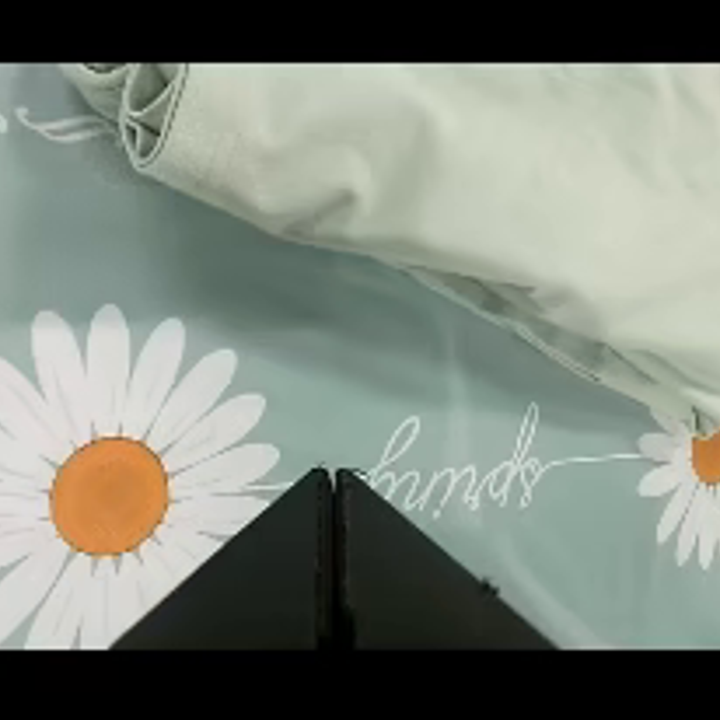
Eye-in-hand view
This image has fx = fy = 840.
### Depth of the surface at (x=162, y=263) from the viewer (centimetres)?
27.4 centimeters

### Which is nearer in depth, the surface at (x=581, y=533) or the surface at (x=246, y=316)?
The surface at (x=246, y=316)

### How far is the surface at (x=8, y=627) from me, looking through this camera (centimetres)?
24.8 centimeters

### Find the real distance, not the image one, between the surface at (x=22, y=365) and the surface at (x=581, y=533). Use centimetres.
25.5 centimeters

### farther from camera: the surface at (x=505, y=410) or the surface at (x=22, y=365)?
The surface at (x=505, y=410)

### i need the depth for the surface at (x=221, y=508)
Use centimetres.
28.6 centimeters

